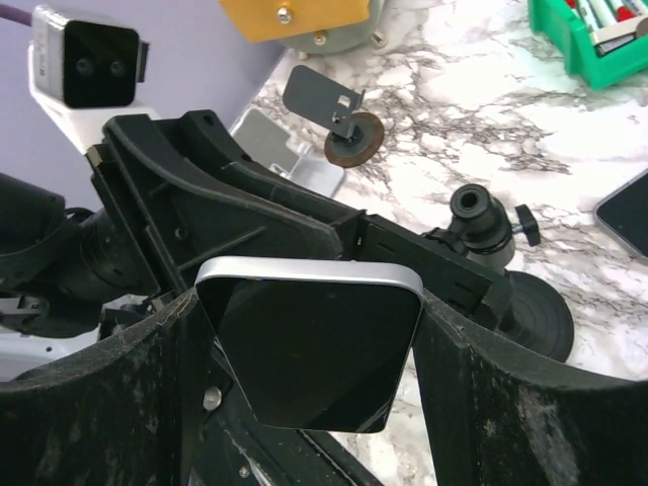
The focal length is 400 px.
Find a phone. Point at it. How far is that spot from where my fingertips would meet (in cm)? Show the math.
Where the fingertips would meet: at (311, 298), depth ≈ 14.9 cm
Phone: at (316, 333), depth ≈ 13.3 cm
Forward = object depth − fingertip depth = 13.3 − 14.9 = -1.6 cm
Right of the fingertips ≈ 0.2 cm
Down from the fingertips ≈ 1.0 cm
Total distance = √(forward² + right² + down²) = √((-1.6)² + 0.2² + 1.0²) = 1.9 cm
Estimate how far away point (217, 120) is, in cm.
23.1
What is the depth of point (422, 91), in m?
0.558
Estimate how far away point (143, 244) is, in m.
0.195
